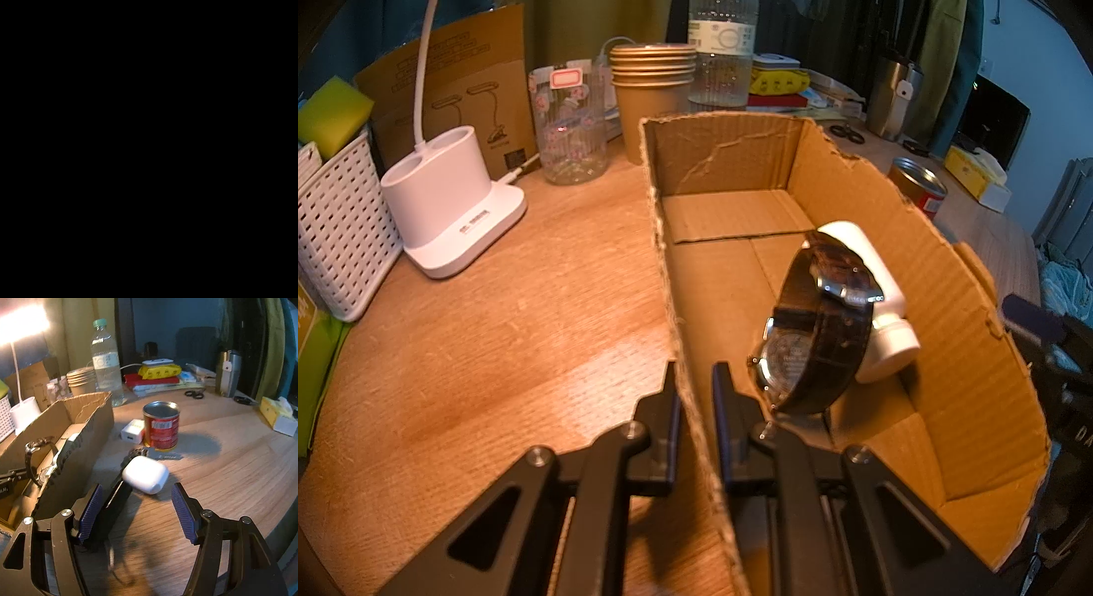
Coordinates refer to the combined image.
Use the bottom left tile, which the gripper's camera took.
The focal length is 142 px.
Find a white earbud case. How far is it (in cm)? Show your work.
Pixel: (145, 474)
Endpoints: (127, 465), (164, 484)
Size in pixels = √((164 − 127)² + (484 − 465)²) = 42 px
Actual size ≈ 5.2 cm
Depth = focal length × actual size ÷ size in pixels = 142 × 5.2 ÷ 42 = 17.6 cm
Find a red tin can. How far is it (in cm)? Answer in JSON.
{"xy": [161, 425], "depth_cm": 18.7}
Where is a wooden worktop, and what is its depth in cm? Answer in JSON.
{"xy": [230, 470], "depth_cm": 17.5}
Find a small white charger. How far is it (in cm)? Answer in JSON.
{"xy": [133, 434], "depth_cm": 22.8}
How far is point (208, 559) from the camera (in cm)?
4.0
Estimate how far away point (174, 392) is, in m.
0.408
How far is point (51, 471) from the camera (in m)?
0.105
